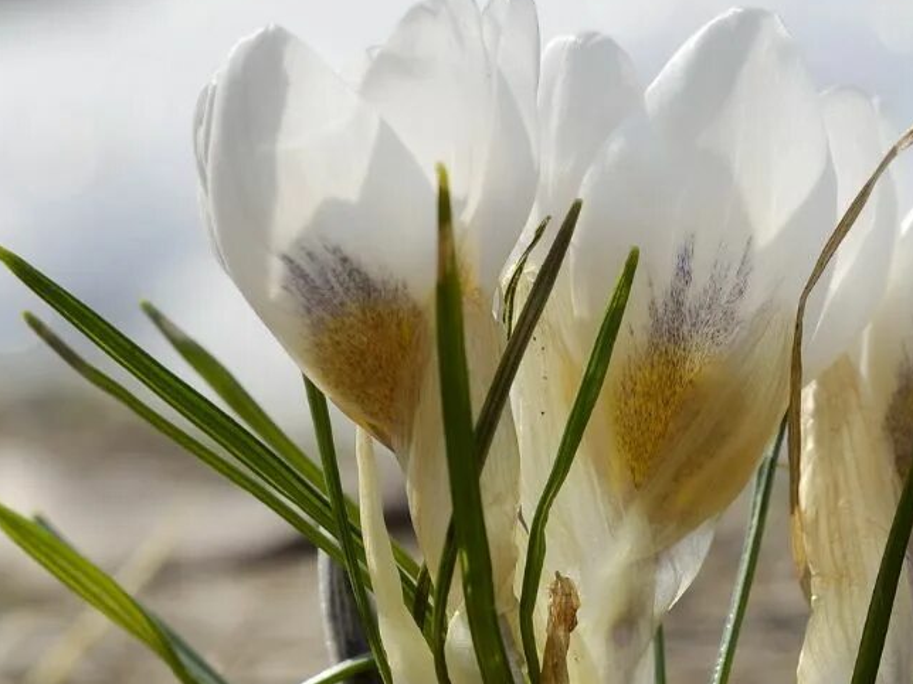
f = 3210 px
Now find how far the green grass blade @ (908, 482) is from the white flower cluster @ (718, 344). Use a full sentence.
Answer: The distance of the white flower cluster @ (718, 344) from the green grass blade @ (908, 482) is about 2.0 centimeters.
Depth of the white petal @ (322, 221) from the viewer? Use a full sentence.
Answer: The image puts the white petal @ (322, 221) at a depth of 26.1 centimeters.
Depth to the green grass blade @ (908, 482), please. Use a full sentence.
Answer: From where the picture was taken, the green grass blade @ (908, 482) is about 27.1 centimeters away.
How far is the white flower cluster @ (718, 344) from where the picture was taken? Use a full sentence.
Answer: The white flower cluster @ (718, 344) has a depth from the camera of 27.0 centimeters.
Measure the white petal @ (322, 221) for me, longest side. Use a full sentence.
Answer: Physically, the white petal @ (322, 221) is about 3.4 centimeters in length.
To grasp the white petal @ (322, 221), what opening width is needed? Use a full sentence.
Answer: The span of the white petal @ (322, 221) from edge to edge is 1.8 centimeters.
